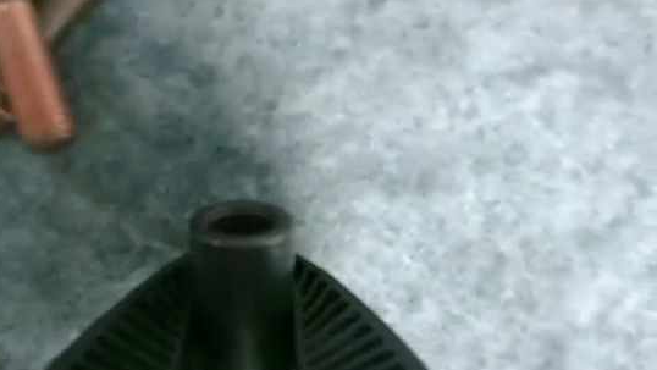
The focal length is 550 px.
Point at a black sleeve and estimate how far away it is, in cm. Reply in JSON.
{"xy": [239, 331], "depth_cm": 10.0}
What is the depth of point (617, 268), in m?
0.133
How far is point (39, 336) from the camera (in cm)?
11.6
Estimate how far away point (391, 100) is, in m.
0.126
